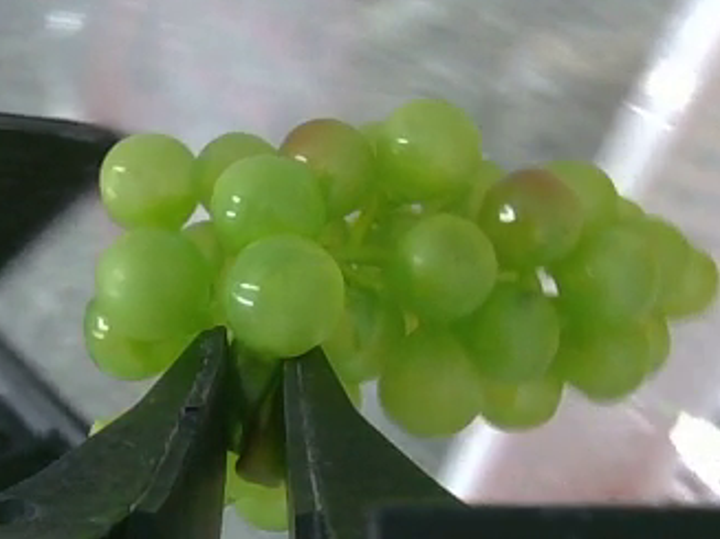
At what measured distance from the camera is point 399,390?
0.518 feet

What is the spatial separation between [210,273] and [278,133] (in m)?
0.32

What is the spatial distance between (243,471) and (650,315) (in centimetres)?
8.0

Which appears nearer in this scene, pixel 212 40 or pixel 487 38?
pixel 487 38

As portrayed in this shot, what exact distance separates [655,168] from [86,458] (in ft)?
0.61

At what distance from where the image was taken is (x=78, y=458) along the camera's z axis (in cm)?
8.8

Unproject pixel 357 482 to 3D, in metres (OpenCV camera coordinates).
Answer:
(0.000, 0.020, 0.084)

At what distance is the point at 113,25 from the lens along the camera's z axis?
22.27 inches

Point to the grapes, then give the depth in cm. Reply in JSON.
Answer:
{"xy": [404, 271], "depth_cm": 15.0}

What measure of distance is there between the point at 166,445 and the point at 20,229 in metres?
0.20

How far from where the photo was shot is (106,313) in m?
0.14

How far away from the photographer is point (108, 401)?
558mm

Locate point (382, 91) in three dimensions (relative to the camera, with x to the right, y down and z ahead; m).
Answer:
(0.010, -0.084, 0.408)

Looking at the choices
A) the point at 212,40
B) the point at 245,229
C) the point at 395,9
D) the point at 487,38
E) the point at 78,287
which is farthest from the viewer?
the point at 78,287

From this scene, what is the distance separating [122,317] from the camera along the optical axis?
140mm

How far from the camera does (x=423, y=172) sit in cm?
15.2

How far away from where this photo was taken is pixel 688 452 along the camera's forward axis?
306mm

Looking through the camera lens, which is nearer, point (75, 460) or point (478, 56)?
point (75, 460)
